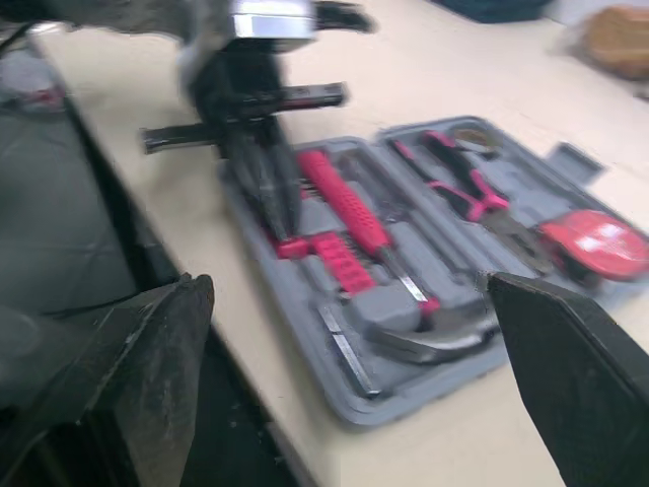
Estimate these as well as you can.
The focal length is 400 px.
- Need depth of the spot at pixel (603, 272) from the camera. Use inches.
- 9.3 inches
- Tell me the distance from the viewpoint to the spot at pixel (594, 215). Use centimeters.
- 26.9 centimeters
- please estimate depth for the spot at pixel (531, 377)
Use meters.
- 0.081 meters
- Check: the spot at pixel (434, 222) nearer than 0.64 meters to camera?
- yes
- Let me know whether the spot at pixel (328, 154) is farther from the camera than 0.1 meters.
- yes
